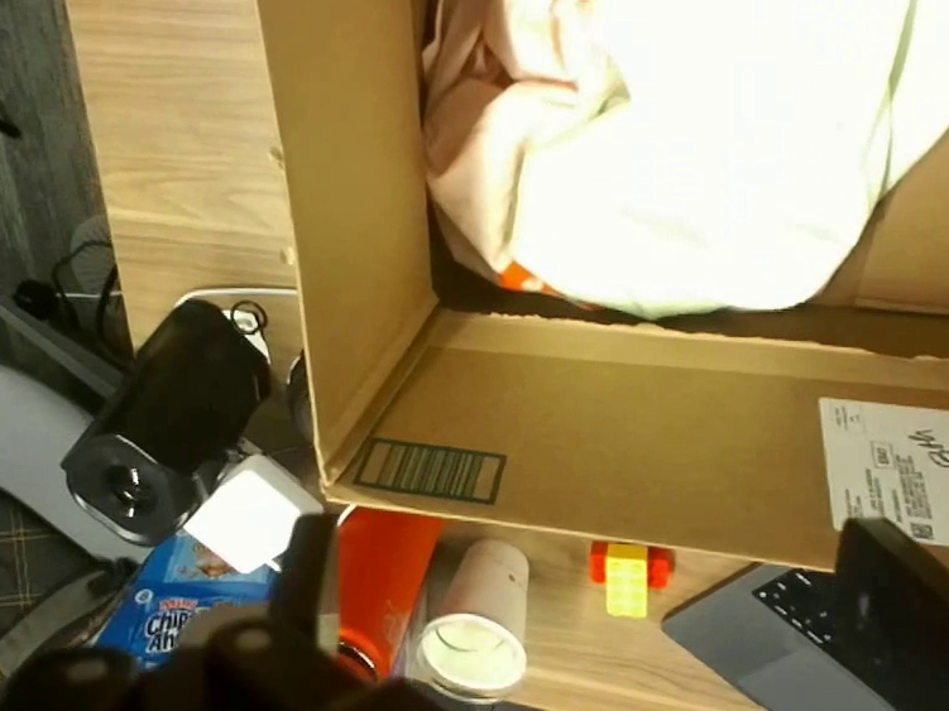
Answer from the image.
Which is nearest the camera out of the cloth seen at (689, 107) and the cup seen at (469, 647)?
The cloth is closest.
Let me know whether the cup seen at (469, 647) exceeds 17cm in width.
no
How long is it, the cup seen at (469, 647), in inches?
Estimated 5.3in.
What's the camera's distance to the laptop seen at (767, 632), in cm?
Its depth is about 79.8cm.
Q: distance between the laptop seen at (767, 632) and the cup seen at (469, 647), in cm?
Estimated: 25.8cm.
